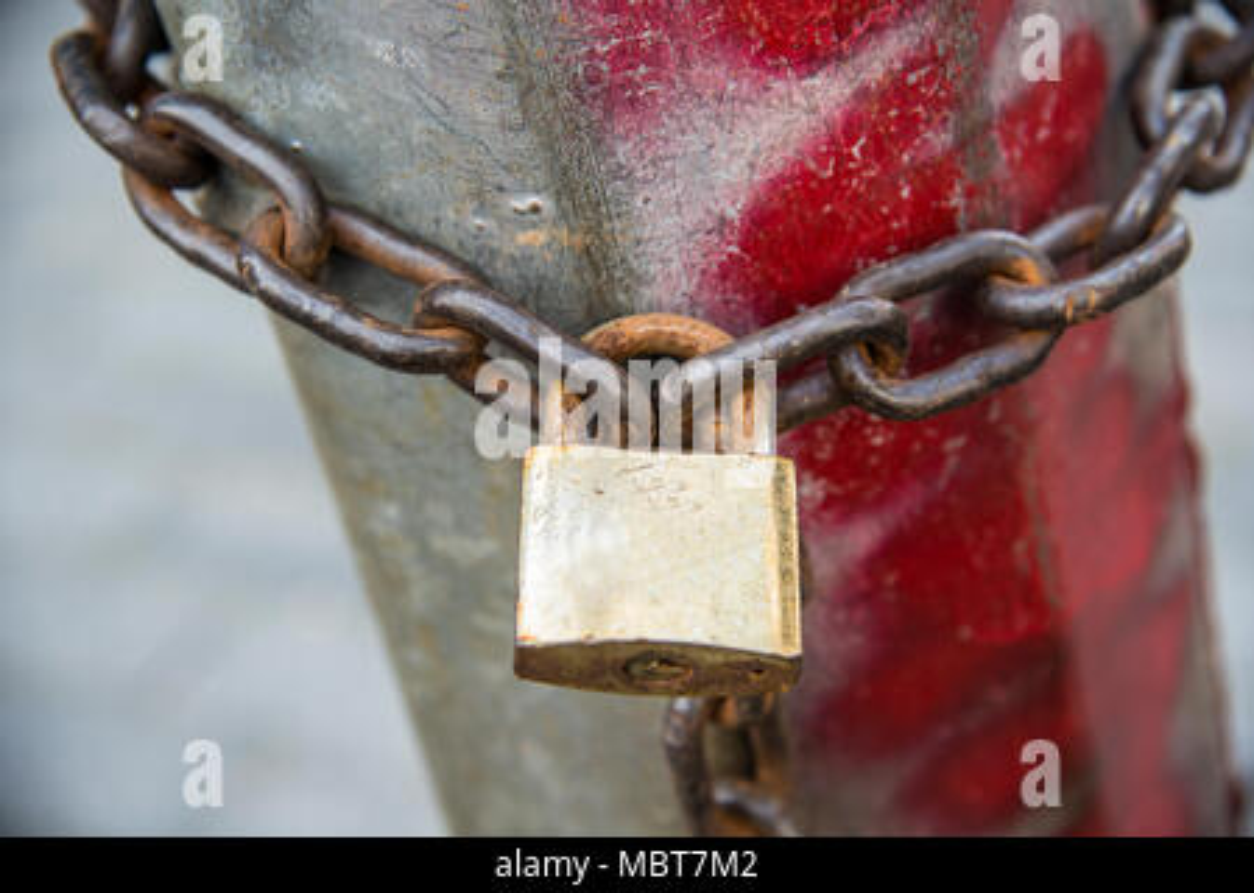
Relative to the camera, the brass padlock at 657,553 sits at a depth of 33 cm.
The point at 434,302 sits 35 cm from the camera.
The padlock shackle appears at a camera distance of 35 cm.
